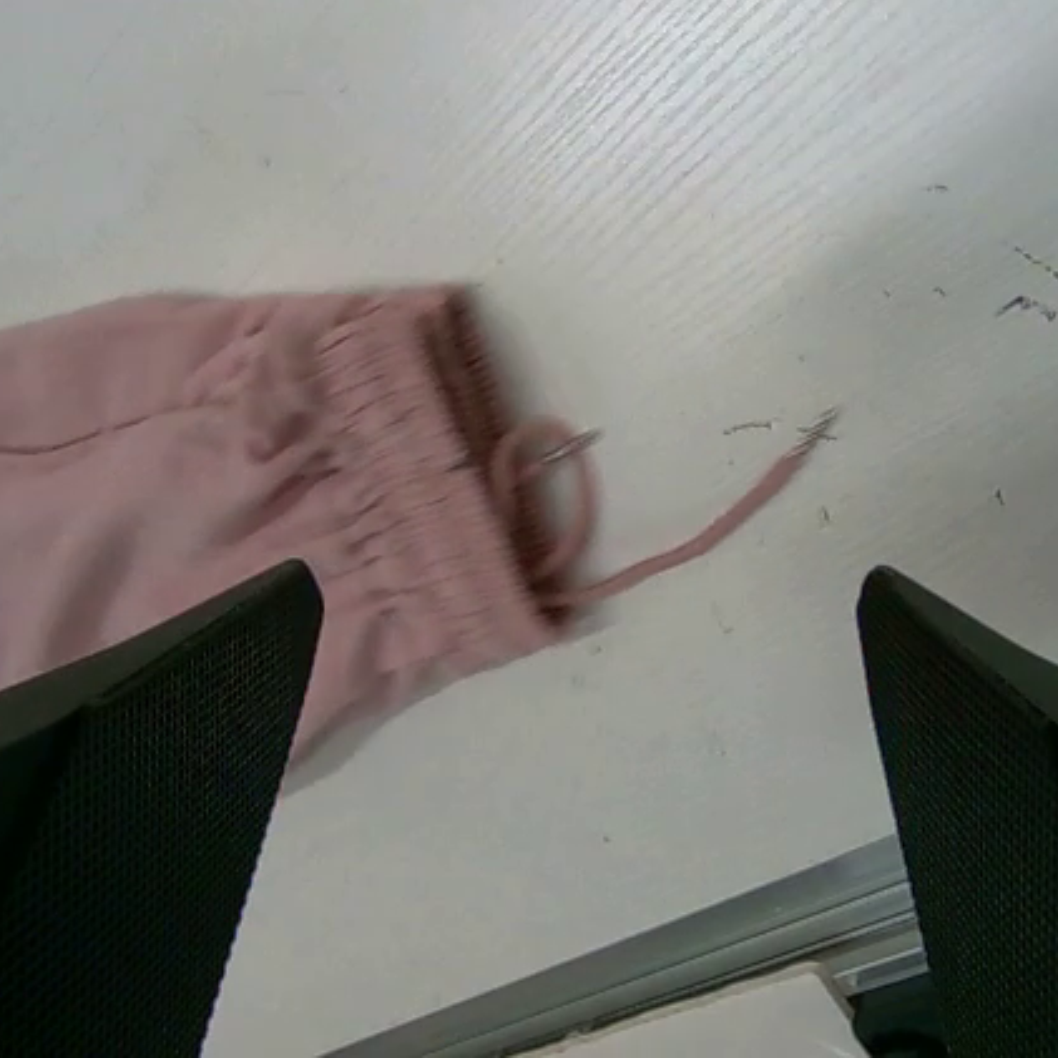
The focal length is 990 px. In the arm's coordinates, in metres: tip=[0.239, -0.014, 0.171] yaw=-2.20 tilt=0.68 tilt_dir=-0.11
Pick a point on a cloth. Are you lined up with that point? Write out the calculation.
Cloth: pixel (49, 486)
Where the gripper would land if it went straight down: (813, 370)
Offset right in the picture ≈ -0.321 m
Offset up in the picture ≈ -0.075 m
Picture right, in the arm's axes = (cos(yaw), sin(yaw)) = (cos(-2.20), sin(-2.20)) = (-0.589, -0.808)
Picture up, in the arm's axes = (-sin(yaw), cos(yaw)) = (0.808, -0.589)
Move = offset right × picture right + offset up × picture up = -0.321 × (-0.589, -0.808) + (-0.075) × (0.808, -0.589) = (0.128, 0.304) m
New position = tip + move = (0.239, -0.014) + (0.128, 0.304) = (0.367, 0.290) m
Length of the move = √(0.128² + 0.304²) = 0.330 m
Lined up (within 0.02 m)? 0.330 ≥ 0.02, so no
